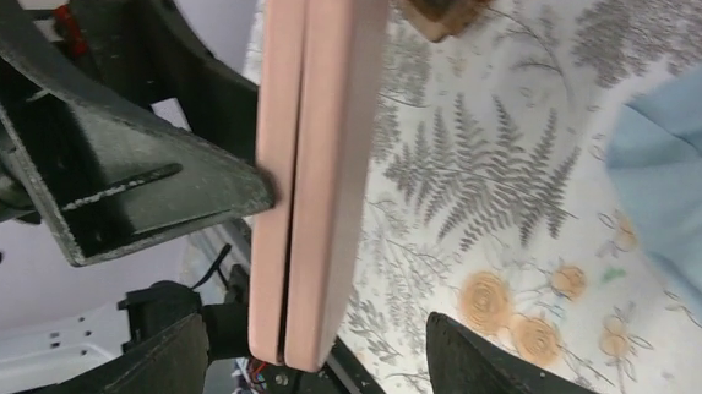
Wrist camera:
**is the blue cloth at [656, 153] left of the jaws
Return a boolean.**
False

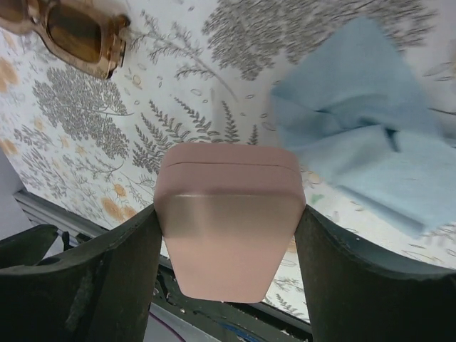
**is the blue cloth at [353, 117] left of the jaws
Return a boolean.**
False

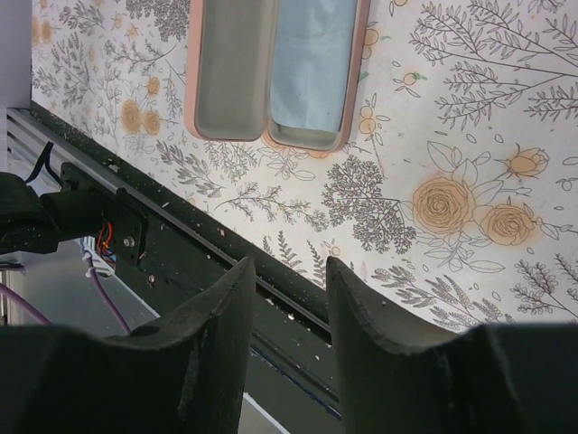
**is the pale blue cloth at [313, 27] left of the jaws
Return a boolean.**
False

